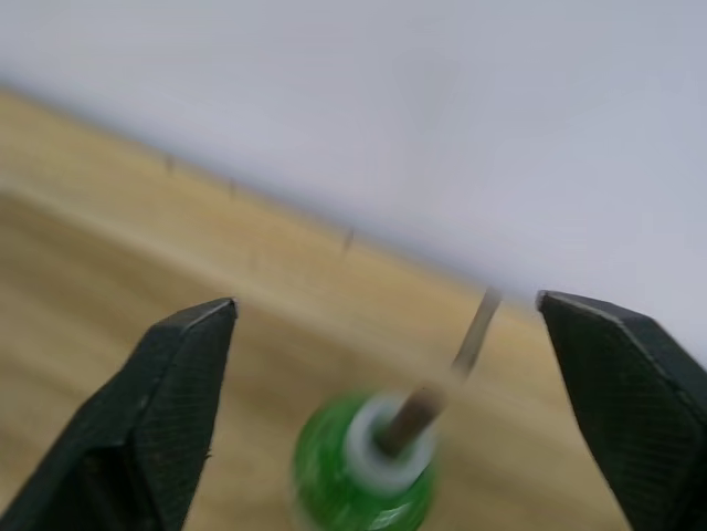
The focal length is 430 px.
Input: Tell me the distance from the viewpoint to point (192,495). [cm]
Output: 7.4 cm.
Input: Work out how far point (613,476) is from the camera's viewpoint. [cm]
Output: 7.2 cm.
Input: Point (91,408) is how far from the camera in cm?
Output: 6.1 cm.
Input: What depth would a depth sensor at the camera report for point (207,374) in cm?
Output: 8.2 cm.
